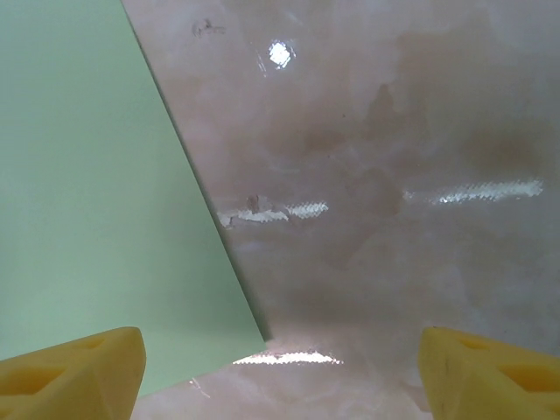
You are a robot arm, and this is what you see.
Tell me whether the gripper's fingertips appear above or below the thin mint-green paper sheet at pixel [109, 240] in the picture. The gripper's fingertips appear below the thin mint-green paper sheet at pixel [109, 240] in the picture.
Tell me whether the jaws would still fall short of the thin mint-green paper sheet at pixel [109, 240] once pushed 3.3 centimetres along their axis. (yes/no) Yes
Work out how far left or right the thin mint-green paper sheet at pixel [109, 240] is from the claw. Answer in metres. Just about 0.073 metres left.
